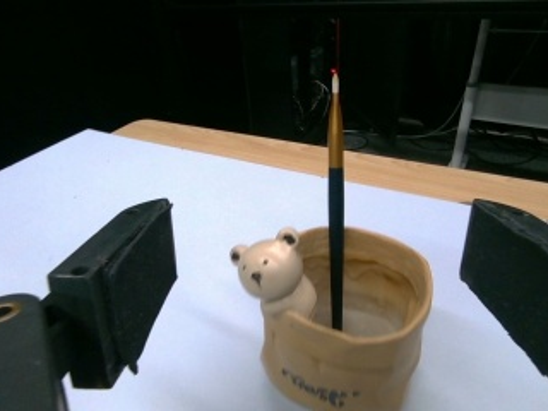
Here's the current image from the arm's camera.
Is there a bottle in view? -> No.
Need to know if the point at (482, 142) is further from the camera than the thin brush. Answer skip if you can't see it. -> Yes.
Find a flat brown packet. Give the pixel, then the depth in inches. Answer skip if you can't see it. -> skip
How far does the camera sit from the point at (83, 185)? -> 17.0 in.
